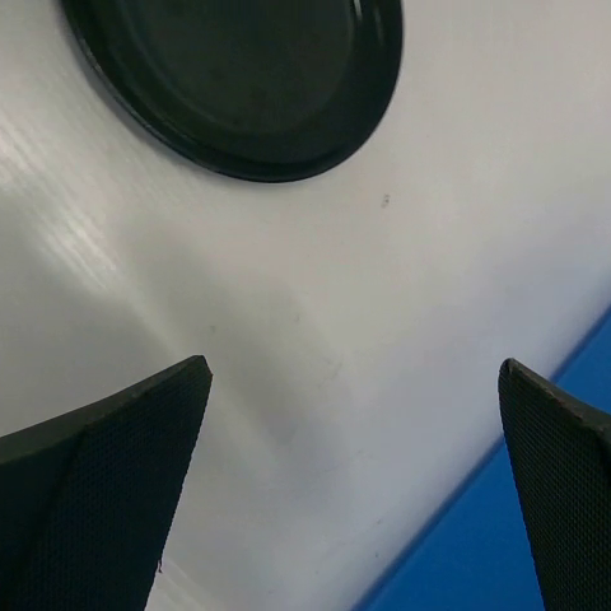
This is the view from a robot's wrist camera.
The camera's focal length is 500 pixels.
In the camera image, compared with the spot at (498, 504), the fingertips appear higher.
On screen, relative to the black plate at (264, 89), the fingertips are lower.
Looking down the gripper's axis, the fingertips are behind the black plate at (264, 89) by 13.2 cm.
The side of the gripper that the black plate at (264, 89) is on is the left.
